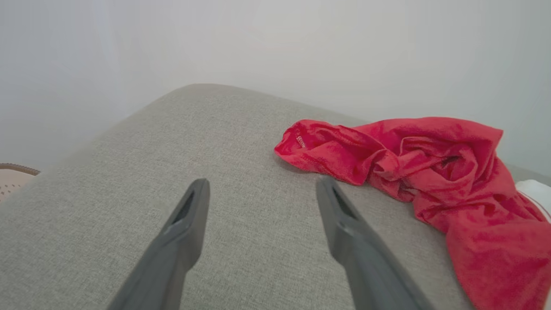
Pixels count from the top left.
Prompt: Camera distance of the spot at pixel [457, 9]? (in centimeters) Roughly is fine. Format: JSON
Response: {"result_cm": 46}

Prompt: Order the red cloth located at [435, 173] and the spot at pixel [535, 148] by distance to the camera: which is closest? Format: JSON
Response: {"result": "red cloth located at [435, 173]"}

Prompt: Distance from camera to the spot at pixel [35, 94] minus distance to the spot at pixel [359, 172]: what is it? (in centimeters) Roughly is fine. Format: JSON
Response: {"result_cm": 27}

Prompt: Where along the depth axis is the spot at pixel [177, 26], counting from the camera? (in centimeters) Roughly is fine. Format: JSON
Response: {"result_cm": 62}

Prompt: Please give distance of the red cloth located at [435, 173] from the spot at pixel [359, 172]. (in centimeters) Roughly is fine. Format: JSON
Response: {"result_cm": 7}

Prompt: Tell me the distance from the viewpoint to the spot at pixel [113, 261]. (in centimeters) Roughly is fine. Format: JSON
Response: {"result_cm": 21}

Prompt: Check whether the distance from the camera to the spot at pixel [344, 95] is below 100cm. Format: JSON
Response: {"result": true}

